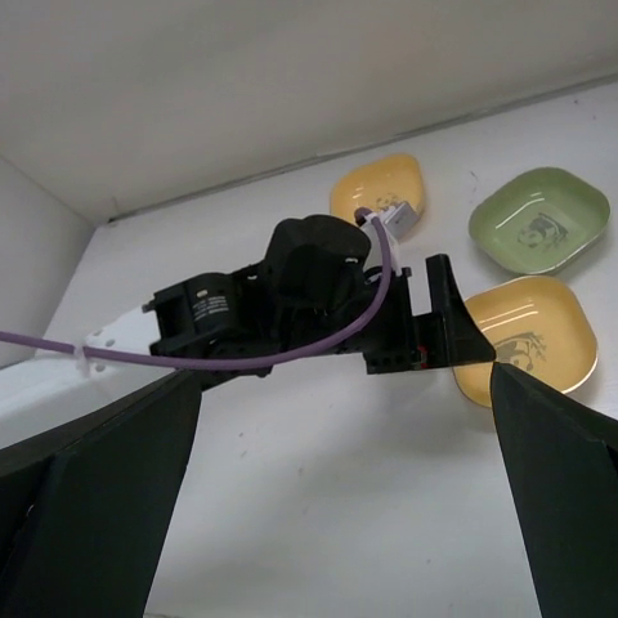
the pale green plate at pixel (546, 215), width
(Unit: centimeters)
Just about 14.0 cm.

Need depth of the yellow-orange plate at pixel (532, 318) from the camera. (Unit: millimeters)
558 mm, roughly.

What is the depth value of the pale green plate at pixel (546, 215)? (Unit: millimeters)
Around 625 mm.

